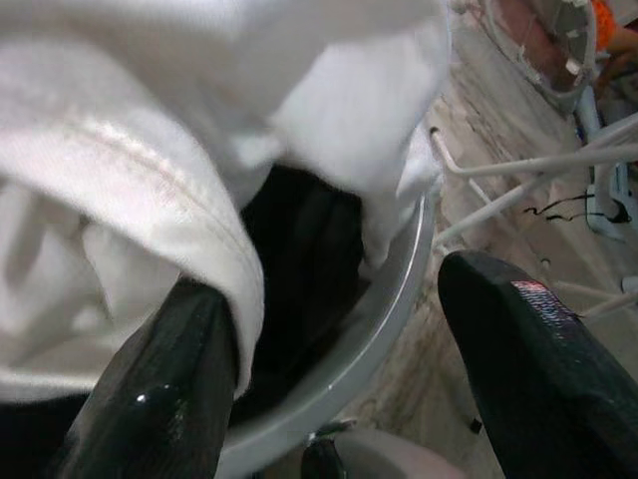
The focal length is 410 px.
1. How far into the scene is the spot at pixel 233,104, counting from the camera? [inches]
3.9 inches
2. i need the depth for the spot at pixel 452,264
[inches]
3.8 inches
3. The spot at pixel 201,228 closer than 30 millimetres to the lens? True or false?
false
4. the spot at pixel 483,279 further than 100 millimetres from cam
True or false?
false
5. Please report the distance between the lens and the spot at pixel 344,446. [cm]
46.1 centimetres
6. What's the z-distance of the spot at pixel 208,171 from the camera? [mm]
78 millimetres
